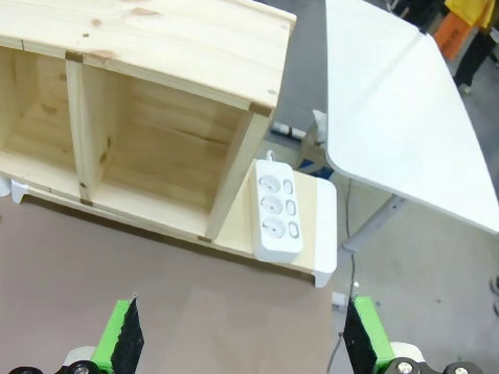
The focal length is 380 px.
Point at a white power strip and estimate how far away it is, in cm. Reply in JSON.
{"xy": [276, 219], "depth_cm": 58.4}
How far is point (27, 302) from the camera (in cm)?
49.8
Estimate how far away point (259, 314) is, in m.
0.587
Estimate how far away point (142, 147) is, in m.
0.619
